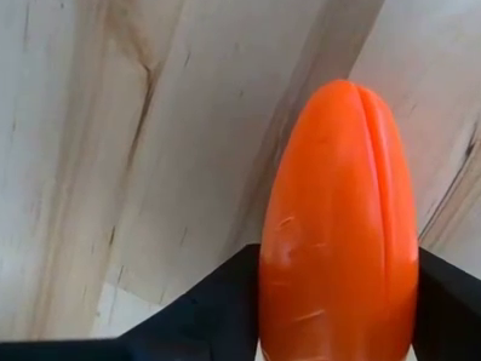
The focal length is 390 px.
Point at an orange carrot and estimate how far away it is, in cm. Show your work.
Position in the image: (336, 244)
Edges: (262, 245), (417, 245)
Span in the image = 417 − 262 = 155 px
Real span ≈ 3.4 cm
Distance = focal length × real span / span in the image = 390 × 3.4 / 155 = 8.6 cm
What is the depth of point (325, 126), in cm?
8.2
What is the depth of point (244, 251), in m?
0.097
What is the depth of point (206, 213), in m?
0.118
